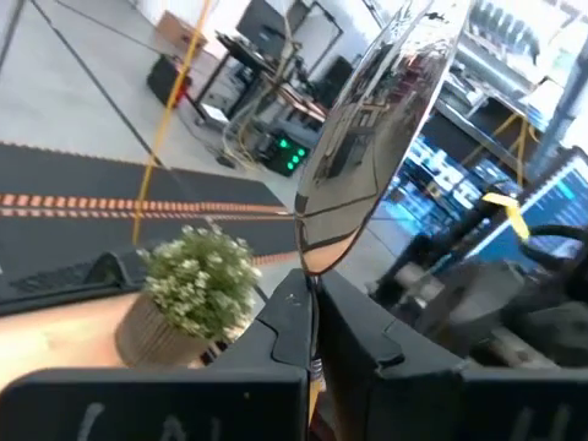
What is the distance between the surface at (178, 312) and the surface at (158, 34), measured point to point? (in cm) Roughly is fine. About 580 centimetres, straight-line.
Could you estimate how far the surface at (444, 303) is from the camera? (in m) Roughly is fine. Estimated at 0.20 metres.
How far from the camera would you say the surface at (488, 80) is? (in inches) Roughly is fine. About 164 inches.
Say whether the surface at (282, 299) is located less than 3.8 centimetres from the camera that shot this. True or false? false
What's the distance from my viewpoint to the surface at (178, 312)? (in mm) I'd estimate 497 millimetres.
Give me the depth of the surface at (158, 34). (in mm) Close to 5354 millimetres.
